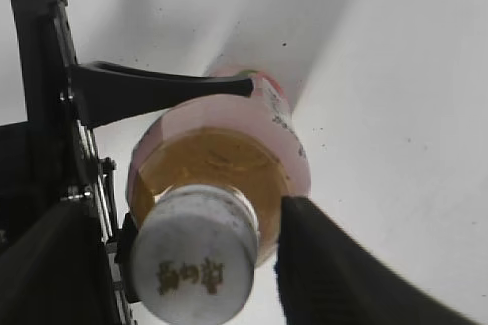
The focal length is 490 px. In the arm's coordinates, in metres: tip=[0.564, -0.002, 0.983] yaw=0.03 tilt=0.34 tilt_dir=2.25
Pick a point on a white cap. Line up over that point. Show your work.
White cap: pixel (195, 251)
Going straight down, the gripper lands at: (182, 235)
Offset right in the picture ≈ 0.006 m
Offset up in the picture ≈ 0.004 m
Picture right, in the arm's axes = (cos(yaw), sin(yaw)) = (cos(0.03), sin(0.03)) = (1.000, 0.030)
Picture up, in the arm's axes = (-sin(yaw), cos(yaw)) = (-0.030, 1.000)
Move = offset right · picture right + offset up · picture up = 0.006 · (1.000, 0.030) + 0.004 · (-0.030, 1.000) = (0.006, 0.004) m
Goal = tip + move = (0.564, -0.002) + (0.006, 0.004) = (0.570, 0.002) m
Length of the move = √(0.006² + 0.004²) = 0.007 m
Lined up before moving (within 0.02 m)? 0.007 < 0.02, so yes
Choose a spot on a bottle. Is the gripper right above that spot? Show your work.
Bottle: pixel (215, 166)
Going straight down, the gripper lands at: (182, 235)
Offset right in the picture ≈ 0.005 m
Offset up in the picture ≈ 0.013 m
Picture right, in the arm's axes = (cos(yaw), sin(yaw)) = (cos(0.03), sin(0.03)) = (1.000, 0.030)
Picture up, in the arm's axes = (-sin(yaw), cos(yaw)) = (-0.030, 1.000)
Move = offset right · picture right + offset up · picture up = 0.005 · (1.000, 0.030) + 0.013 · (-0.030, 1.000) = (0.005, 0.013) m
Goal = tip + move = (0.564, -0.002) + (0.005, 0.013) = (0.569, 0.011) m
Length of the move = √(0.005² + 0.013²) = 0.014 m
Lined up (within 0.02 m)? 0.014 < 0.02, so yes
